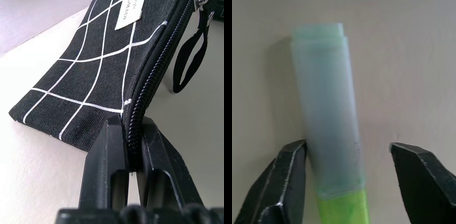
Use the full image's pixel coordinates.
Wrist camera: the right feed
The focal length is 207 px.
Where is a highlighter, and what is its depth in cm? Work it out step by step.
Position in the image: (328, 115)
Opposite edges: (306, 140), (359, 133)
Size in pixels = sqrt((359 - 306)^2 + (140 - 133)^2) = 53 px
Physical size ≈ 2.5 cm
Depth = focal length * physical size / size in pixels = 207 * 2.5 / 53 = 9.8 cm
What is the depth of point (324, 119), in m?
0.093
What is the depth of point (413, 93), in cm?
11.4
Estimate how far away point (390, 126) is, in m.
0.116
